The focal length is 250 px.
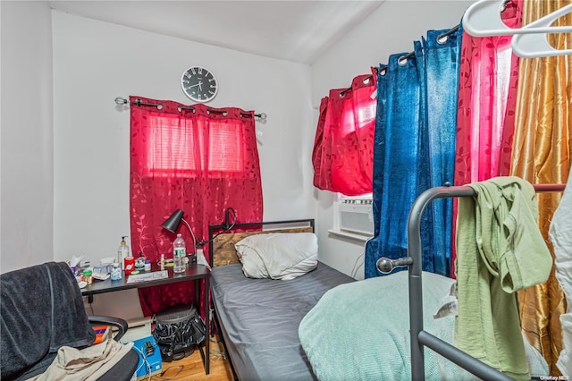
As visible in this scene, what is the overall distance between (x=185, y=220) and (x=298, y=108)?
169cm

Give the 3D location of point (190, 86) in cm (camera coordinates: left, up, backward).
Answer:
(89, 97, -234)

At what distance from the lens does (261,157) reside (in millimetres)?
2635

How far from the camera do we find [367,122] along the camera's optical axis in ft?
6.33

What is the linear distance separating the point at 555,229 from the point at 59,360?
1.86m

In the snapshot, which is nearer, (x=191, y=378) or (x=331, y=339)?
(x=331, y=339)

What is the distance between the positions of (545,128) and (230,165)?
83.9 inches

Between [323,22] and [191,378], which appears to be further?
[323,22]

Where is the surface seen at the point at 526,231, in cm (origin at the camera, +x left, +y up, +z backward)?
(-53, -9, -55)

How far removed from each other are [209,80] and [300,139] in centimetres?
111

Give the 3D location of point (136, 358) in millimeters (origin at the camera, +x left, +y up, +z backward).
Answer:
(741, -829, -1237)

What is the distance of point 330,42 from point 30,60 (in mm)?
2265

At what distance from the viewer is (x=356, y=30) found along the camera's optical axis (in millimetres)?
2154

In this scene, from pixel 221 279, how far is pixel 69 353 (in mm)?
1015

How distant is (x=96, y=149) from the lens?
2.04 meters

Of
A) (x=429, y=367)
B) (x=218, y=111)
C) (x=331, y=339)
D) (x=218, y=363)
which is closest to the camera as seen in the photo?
(x=429, y=367)

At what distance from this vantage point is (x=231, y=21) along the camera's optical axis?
207 centimetres

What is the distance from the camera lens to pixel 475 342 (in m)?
0.57

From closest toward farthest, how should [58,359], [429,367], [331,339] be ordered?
1. [429,367]
2. [331,339]
3. [58,359]

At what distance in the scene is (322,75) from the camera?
2.67m

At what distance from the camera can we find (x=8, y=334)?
3.49 feet

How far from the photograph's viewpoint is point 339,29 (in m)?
2.22

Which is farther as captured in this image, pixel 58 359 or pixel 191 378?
pixel 191 378
